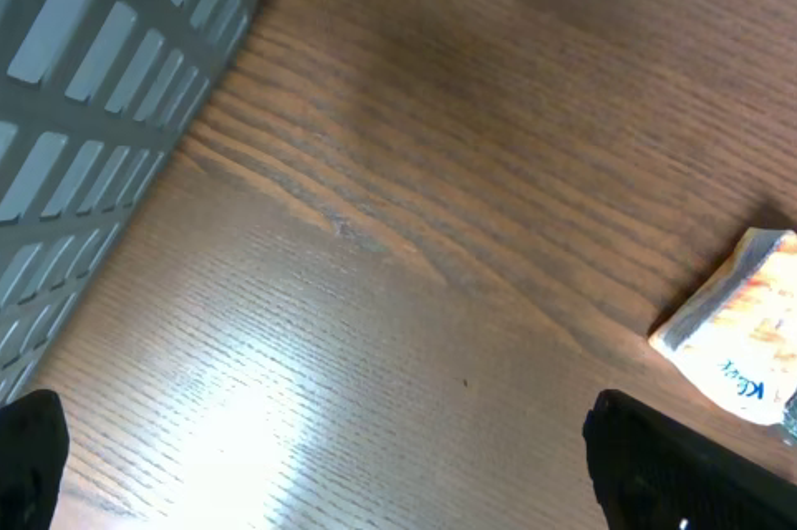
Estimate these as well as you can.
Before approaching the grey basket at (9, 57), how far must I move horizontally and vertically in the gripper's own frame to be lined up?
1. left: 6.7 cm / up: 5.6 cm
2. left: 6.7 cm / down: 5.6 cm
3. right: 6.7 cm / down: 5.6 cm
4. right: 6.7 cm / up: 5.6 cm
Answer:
1. left: 6.7 cm / up: 5.6 cm
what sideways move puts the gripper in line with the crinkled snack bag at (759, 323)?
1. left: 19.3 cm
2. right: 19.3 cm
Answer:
2. right: 19.3 cm
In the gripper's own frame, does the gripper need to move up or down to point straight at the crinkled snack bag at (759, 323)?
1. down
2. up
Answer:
1. down
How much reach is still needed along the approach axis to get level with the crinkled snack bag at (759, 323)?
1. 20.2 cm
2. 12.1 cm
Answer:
2. 12.1 cm
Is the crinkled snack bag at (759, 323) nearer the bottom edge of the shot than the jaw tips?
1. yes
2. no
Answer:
2. no
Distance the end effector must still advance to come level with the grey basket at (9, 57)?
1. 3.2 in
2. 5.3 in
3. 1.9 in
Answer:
3. 1.9 in
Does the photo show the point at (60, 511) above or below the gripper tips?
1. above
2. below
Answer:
2. below
